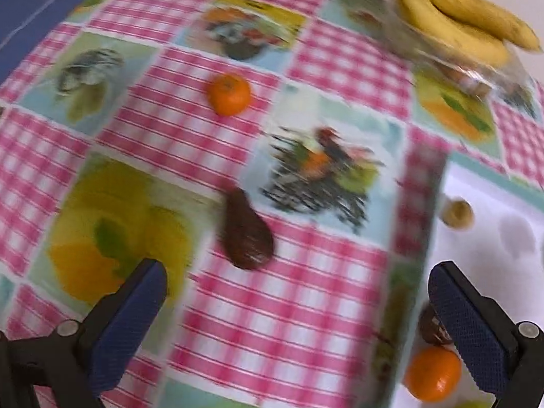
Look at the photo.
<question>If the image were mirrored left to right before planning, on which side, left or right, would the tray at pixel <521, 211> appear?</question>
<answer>Left</answer>
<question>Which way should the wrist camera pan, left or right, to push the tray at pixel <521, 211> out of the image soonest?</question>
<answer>Left</answer>
